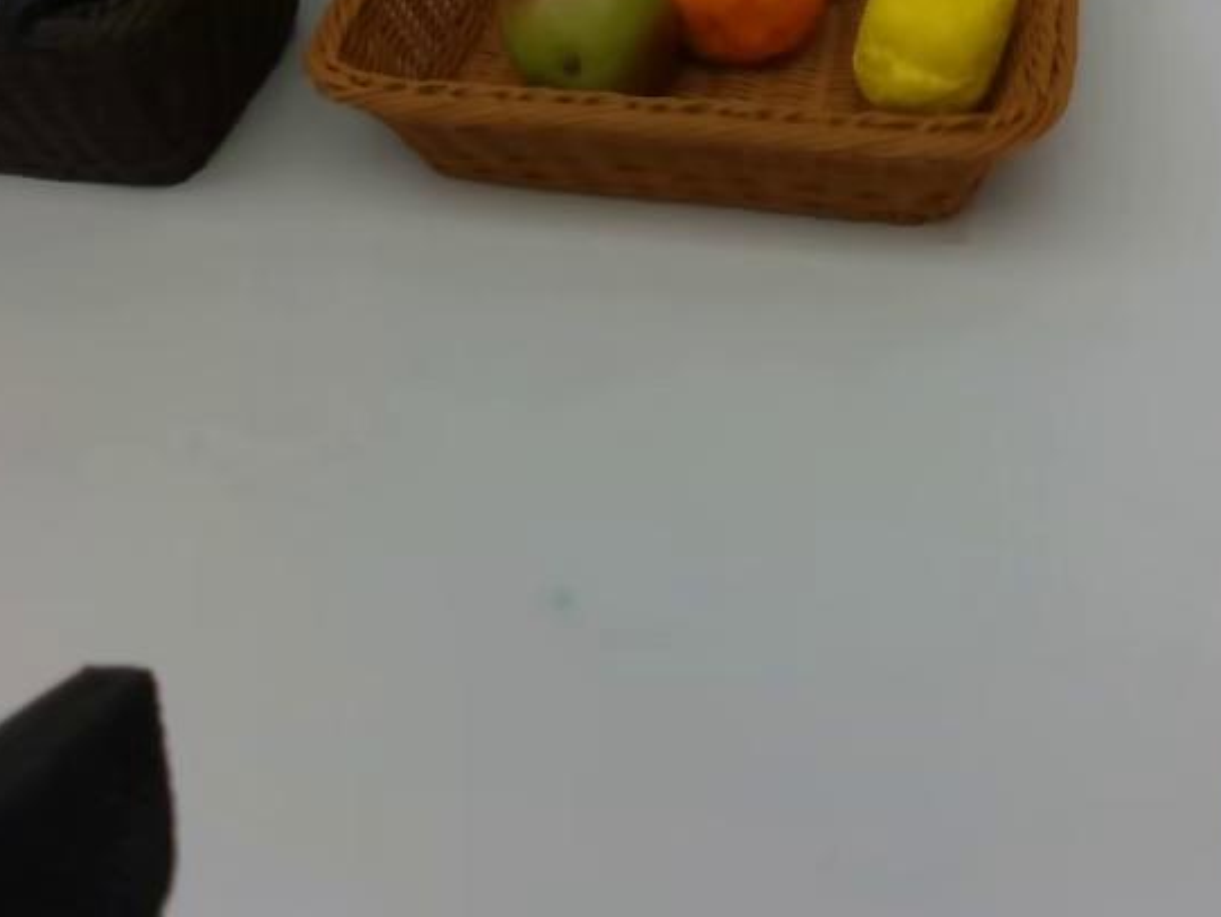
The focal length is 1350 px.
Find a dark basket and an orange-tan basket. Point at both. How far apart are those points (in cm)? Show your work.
Dark basket: pixel (109, 107), depth: about 54.7 cm
Orange-tan basket: pixel (694, 152), depth: about 52.1 cm
Gap across the image: about 23.4 cm
Depth gap = 54.7 - 52.1 = 2.6 cm
Distance = sqrt(gap across the image^2 + depth gap^2) = sqrt(23.4^2 + 2.6^2) = 23.5 cm
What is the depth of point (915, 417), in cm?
48.2
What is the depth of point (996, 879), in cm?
37.1
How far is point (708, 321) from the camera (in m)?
0.524
